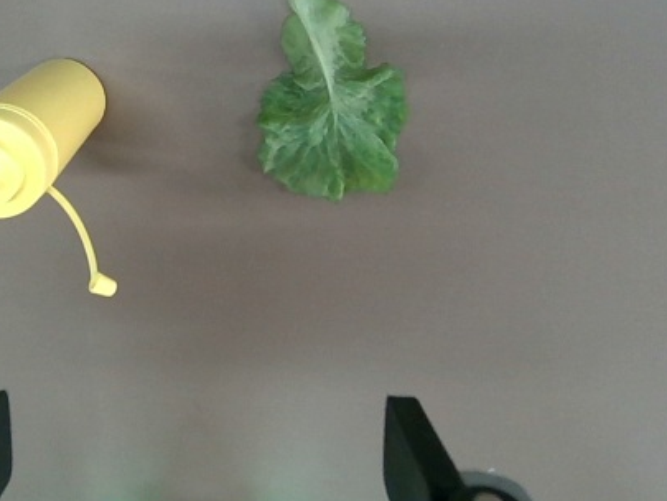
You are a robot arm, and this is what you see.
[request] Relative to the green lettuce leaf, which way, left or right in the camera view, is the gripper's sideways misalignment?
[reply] Left.
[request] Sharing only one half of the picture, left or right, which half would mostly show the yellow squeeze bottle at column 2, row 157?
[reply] Left.
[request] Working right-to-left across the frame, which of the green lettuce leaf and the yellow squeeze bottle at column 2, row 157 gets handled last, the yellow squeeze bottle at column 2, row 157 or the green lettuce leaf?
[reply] The yellow squeeze bottle.
